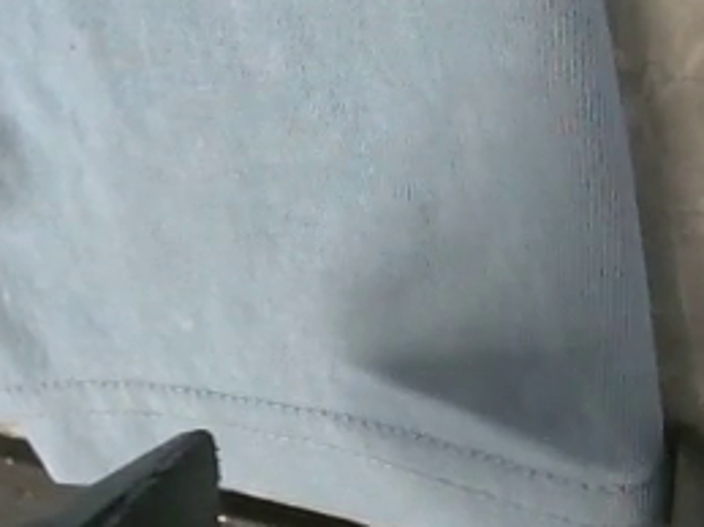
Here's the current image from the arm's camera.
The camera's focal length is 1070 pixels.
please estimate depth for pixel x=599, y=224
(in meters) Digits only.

0.128

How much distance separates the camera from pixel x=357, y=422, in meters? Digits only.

0.171

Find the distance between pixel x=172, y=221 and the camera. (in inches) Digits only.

6.9

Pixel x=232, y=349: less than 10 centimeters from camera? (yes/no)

no

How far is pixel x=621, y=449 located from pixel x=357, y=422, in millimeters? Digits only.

48

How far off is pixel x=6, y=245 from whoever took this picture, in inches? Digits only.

8.1

